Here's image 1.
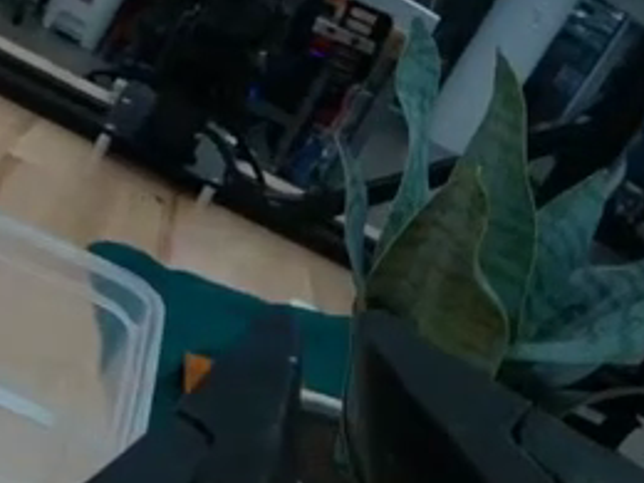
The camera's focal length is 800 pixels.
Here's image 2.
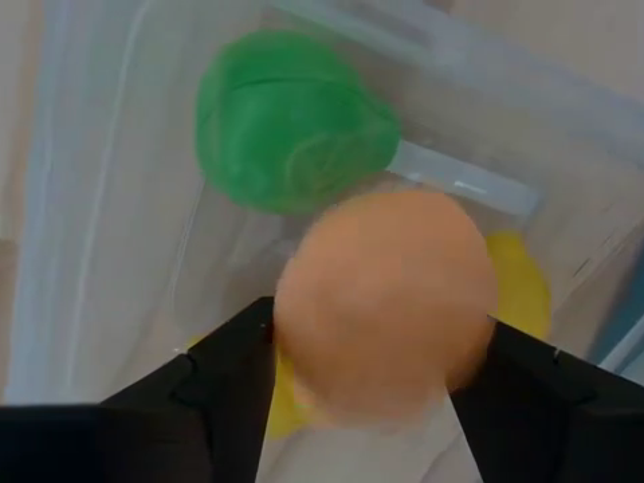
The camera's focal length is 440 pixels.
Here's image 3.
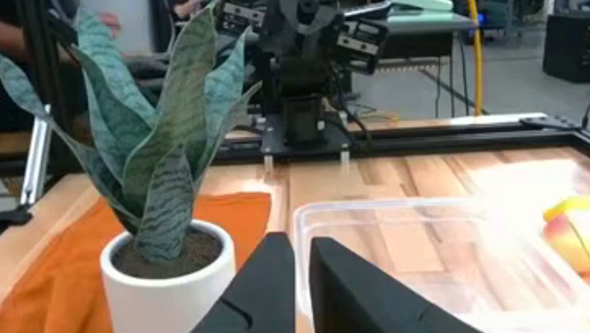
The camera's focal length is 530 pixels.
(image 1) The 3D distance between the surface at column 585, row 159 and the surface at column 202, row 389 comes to 30.0 in.
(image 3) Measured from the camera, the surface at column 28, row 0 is 26.5 in away.
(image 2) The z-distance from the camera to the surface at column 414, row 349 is 3.2 in.
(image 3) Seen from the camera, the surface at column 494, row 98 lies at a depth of 151.9 in.
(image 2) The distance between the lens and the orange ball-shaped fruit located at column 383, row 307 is 3.1 in.
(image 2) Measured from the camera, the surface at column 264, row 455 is 9.0 in away.
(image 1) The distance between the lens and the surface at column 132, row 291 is 15.0 in.
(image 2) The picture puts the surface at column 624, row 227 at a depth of 6.8 in.
